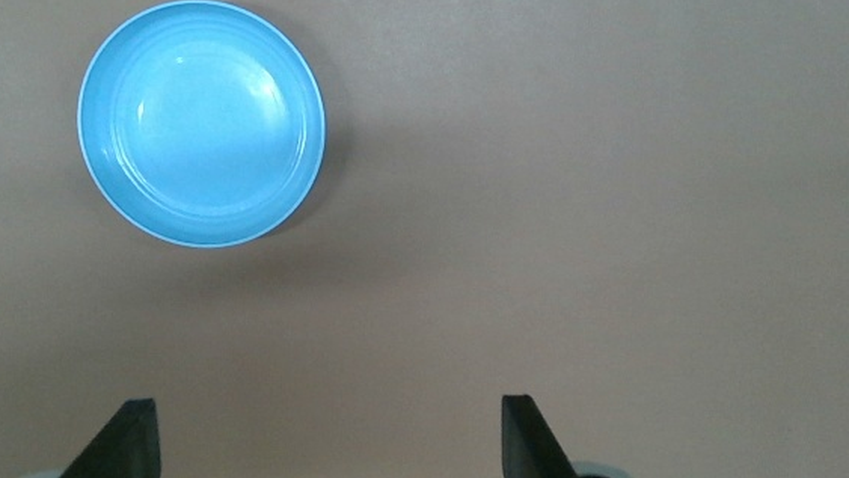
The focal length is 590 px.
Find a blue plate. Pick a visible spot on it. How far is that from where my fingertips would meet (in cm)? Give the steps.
Where the fingertips would meet: pixel (331, 404), depth: about 16.4 cm
Blue plate: pixel (204, 122), depth: about 48.2 cm
Ahead = object depth - fingertip depth = 48.2 - 16.4 = 31.8 cm
Right of the fingertips: about -12.6 cm
Down from the fingertips: about -11.7 cm
Straight-line distance = sqrt(ahead^2 + right^2 + down^2) = sqrt(31.8^2 + (-12.6)^2 + (-11.7)^2) = 36.2 cm
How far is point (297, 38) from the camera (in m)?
0.475
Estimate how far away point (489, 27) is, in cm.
47.3
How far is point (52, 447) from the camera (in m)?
0.540
